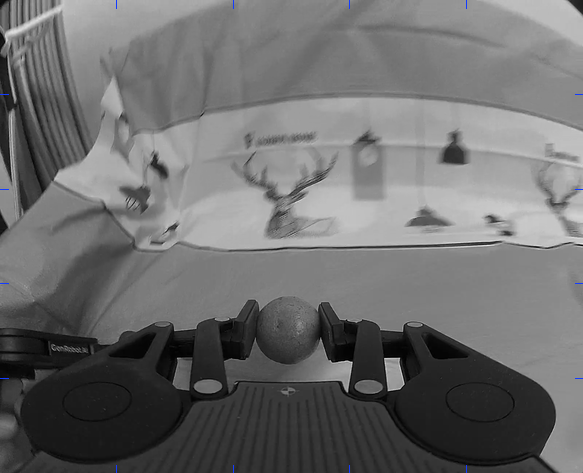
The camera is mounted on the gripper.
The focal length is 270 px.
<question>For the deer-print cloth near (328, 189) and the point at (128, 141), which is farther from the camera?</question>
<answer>The deer-print cloth near (328, 189)</answer>
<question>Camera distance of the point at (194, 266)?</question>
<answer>~40.2 centimetres</answer>
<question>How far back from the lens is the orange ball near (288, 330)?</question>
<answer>~11.5 centimetres</answer>
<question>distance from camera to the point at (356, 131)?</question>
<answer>~43.7 centimetres</answer>
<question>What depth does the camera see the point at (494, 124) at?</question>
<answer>~36.0 centimetres</answer>
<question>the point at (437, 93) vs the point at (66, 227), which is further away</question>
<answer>The point at (437, 93)</answer>
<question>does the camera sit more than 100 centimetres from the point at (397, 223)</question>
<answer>No</answer>
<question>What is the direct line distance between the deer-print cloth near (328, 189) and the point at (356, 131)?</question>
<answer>~12.1 centimetres</answer>
